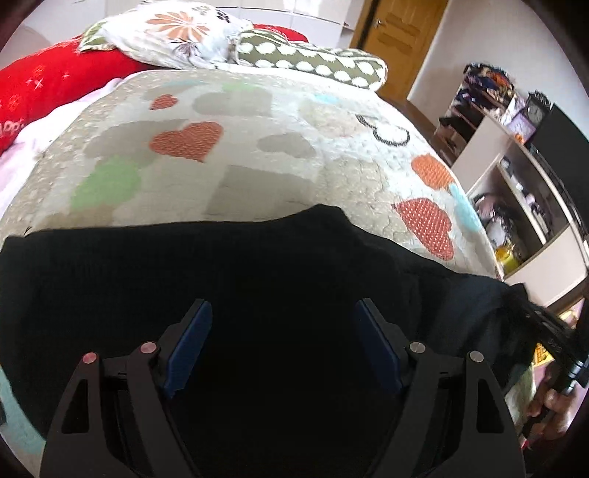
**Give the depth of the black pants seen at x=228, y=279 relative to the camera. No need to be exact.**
It's roughly 5 inches from the lens.

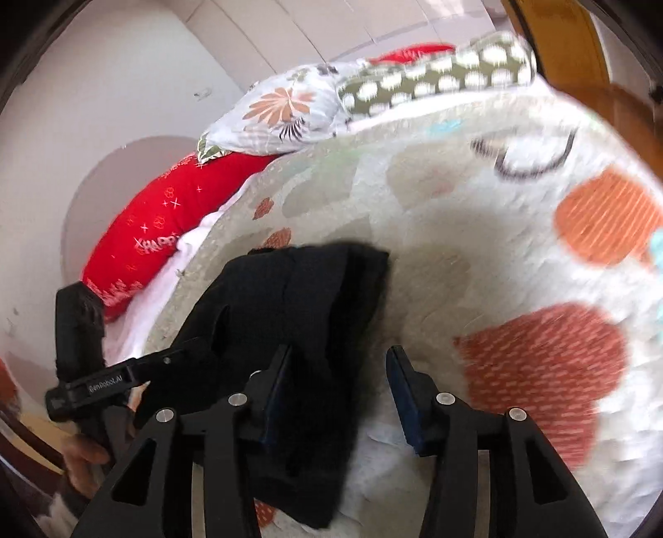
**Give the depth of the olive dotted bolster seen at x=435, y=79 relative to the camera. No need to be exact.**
It's roughly 12 inches from the lens.

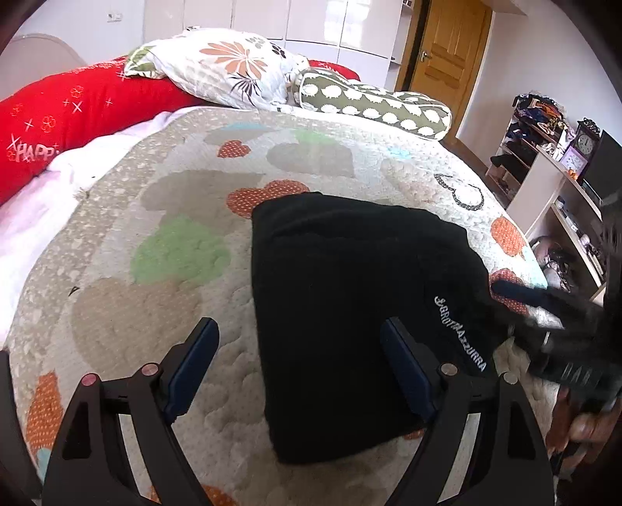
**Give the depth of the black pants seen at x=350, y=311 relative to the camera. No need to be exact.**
It's roughly 5 inches from the lens.

